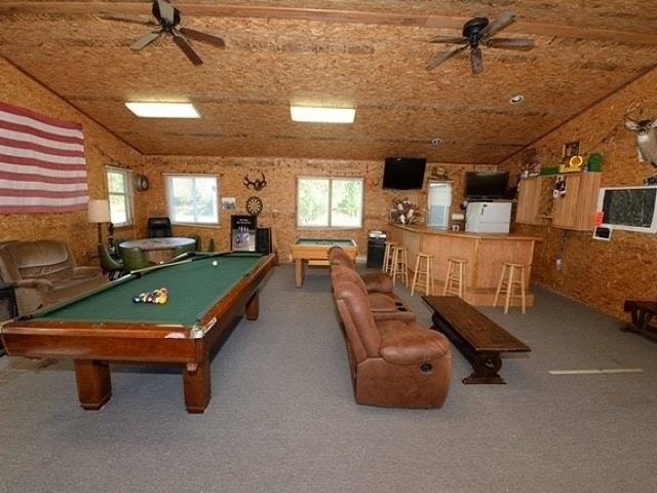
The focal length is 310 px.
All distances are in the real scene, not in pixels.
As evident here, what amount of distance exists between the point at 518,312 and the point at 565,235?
208 centimetres

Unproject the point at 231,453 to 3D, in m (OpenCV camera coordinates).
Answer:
(-0.64, 1.36, 2.02)

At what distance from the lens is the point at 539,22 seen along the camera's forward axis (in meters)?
3.52

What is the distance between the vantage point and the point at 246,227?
25.9 feet

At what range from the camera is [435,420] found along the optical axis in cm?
237

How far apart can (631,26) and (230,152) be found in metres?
7.14

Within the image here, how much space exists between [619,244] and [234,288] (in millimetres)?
5648

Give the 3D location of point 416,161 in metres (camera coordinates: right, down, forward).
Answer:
(2.15, -2.08, 7.54)

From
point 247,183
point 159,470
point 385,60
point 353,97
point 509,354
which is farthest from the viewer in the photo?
point 247,183

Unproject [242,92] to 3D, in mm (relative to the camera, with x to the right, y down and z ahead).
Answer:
(-1427, -2555, 5121)

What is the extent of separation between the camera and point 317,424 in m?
2.29

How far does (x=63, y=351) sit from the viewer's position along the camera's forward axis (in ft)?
6.01

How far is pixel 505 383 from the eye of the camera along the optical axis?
2875 millimetres

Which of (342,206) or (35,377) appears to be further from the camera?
(342,206)

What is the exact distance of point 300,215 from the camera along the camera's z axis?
814 centimetres

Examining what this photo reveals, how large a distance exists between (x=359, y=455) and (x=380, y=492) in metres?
0.28

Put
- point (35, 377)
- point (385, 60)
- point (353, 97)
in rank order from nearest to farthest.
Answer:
point (35, 377), point (385, 60), point (353, 97)

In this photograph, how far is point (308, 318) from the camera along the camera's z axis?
432 cm

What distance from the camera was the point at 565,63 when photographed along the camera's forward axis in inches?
164

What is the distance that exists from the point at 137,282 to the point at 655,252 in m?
6.46

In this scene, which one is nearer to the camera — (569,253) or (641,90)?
(641,90)

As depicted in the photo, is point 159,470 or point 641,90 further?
point 641,90

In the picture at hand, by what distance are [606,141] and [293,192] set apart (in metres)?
6.20
